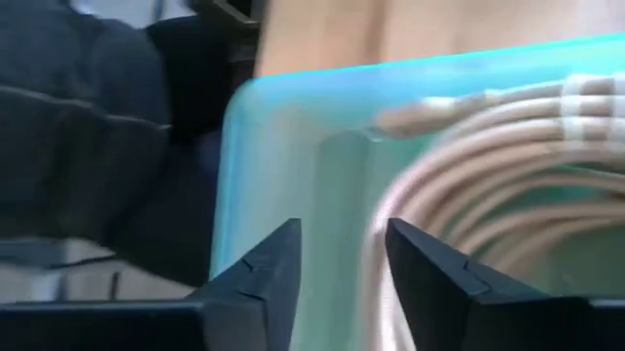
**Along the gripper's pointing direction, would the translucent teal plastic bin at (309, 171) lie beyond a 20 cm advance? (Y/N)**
N.

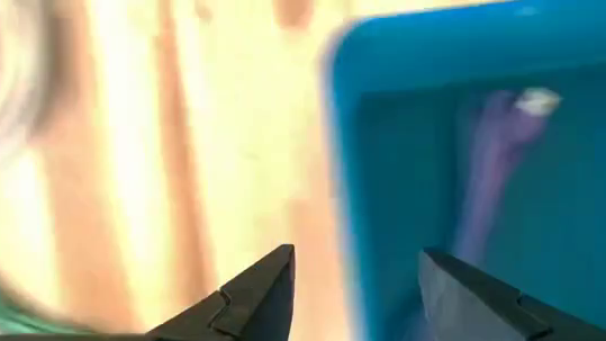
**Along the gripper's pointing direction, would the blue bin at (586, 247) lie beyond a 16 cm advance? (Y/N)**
N.

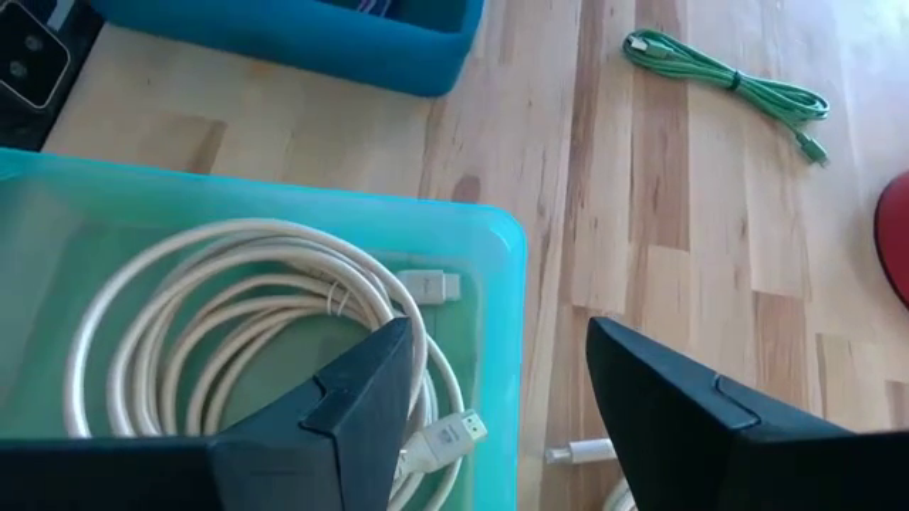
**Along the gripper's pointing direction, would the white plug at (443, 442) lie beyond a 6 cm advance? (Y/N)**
Y.

